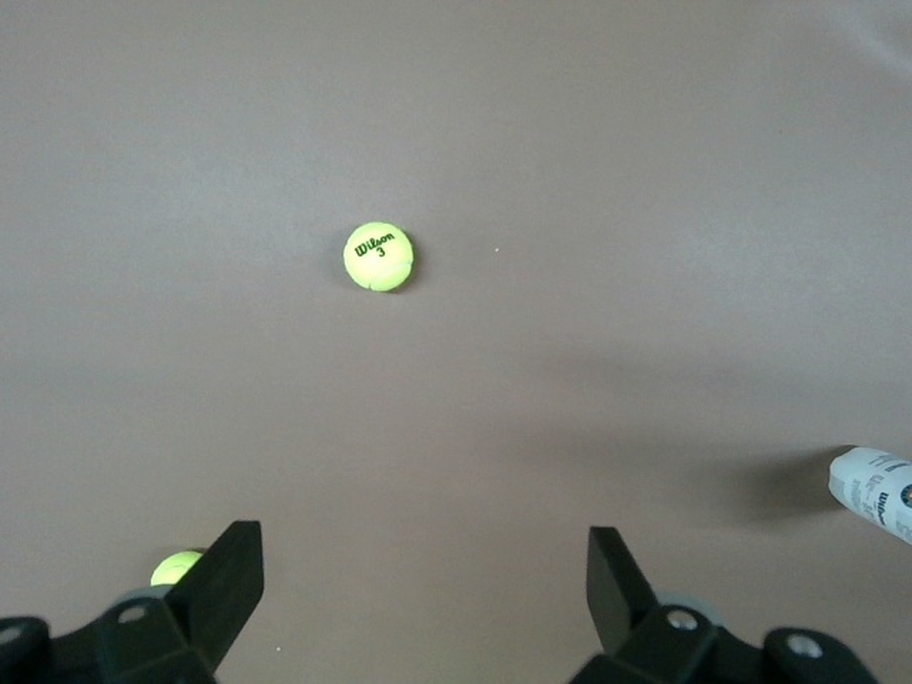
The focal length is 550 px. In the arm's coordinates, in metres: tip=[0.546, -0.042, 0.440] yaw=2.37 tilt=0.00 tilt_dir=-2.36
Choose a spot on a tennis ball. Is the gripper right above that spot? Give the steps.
Tennis ball: pixel (378, 255)
Where the gripper would land: (451, 369)
Gap right in the picture ≈ -0.068 m
Gap up in the picture ≈ 0.120 m
Picture right, in the arm's axes = (cos(yaw), sin(yaw)) = (cos(2.37), sin(2.37)) = (-0.717, 0.697)
Picture up, in the arm's axes = (-sin(yaw), cos(yaw)) = (-0.697, -0.717)
Move = gap right × picture right + gap up × picture up = -0.068 × (-0.717, 0.697) + 0.120 × (-0.697, -0.717) = (-0.035, -0.133) m
Goal = tip + move = (0.546, -0.042) + (-0.035, -0.133) = (0.511, -0.175) m
Distance to move = √((-0.035)² + (-0.133)²) = 0.138 m
Lined up (within 0.02 m)? 0.138 ≥ 0.02, so no
